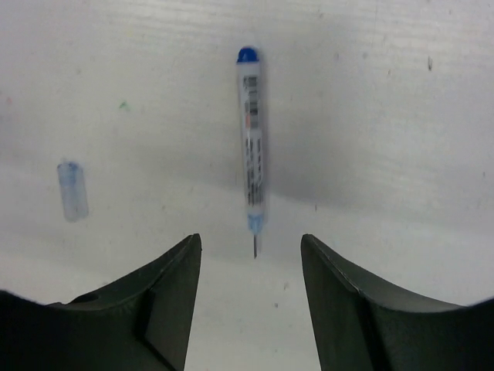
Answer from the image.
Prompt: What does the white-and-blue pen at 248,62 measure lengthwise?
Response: roughly 109 mm

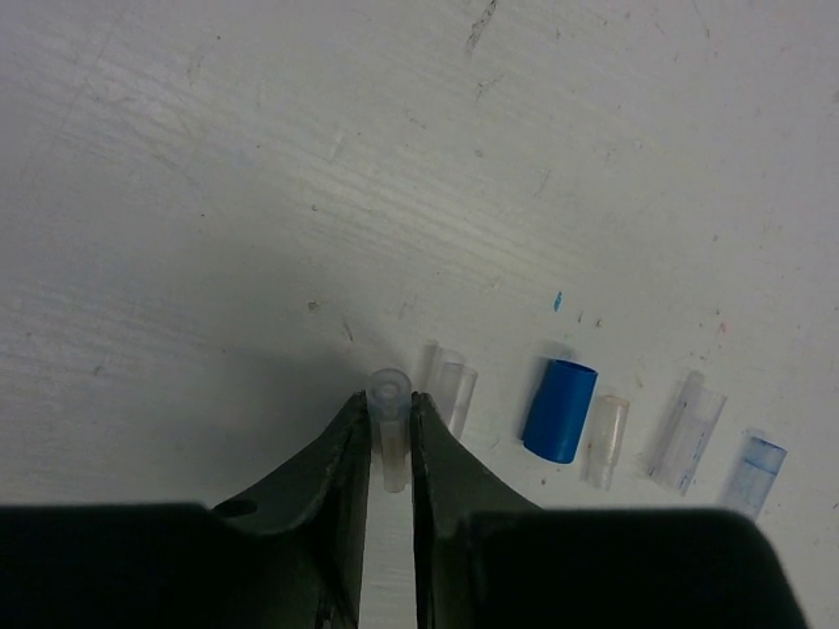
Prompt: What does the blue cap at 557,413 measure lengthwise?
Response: roughly 31 mm

